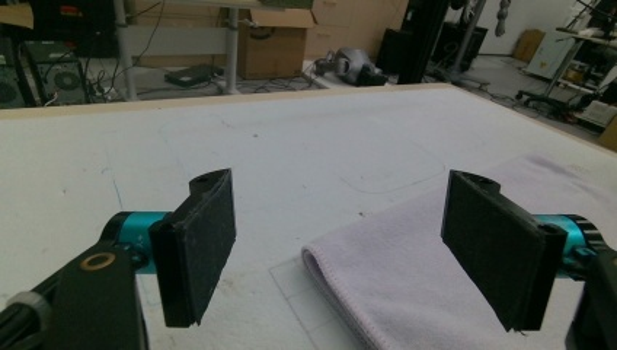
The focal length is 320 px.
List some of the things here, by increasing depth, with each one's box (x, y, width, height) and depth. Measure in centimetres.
light purple towel: [303, 156, 314, 194]; 21.8 cm
black computer tower: [23, 41, 66, 64]; 129.2 cm
brown cardboard box: [237, 9, 77, 70]; 237.5 cm
black computer tower: [375, 29, 38, 45]; 289.7 cm
black computer tower: [431, 23, 56, 48]; 322.5 cm
brown cardboard box: [512, 29, 32, 34]; 429.5 cm

